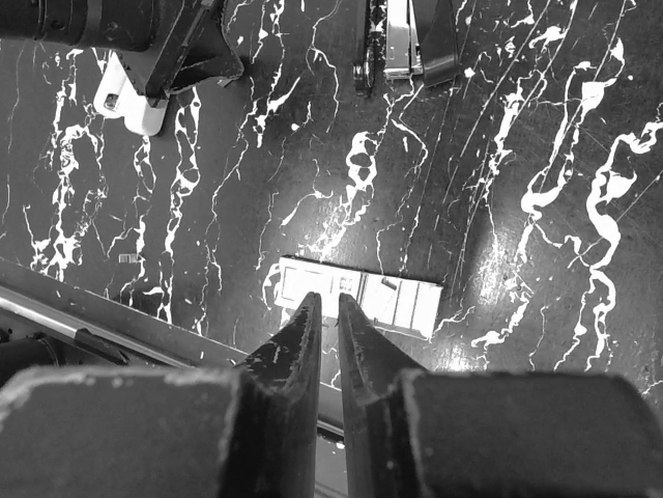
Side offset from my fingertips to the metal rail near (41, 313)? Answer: Left: 12.1 inches.
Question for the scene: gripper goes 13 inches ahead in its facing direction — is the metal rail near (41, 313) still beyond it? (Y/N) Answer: N.
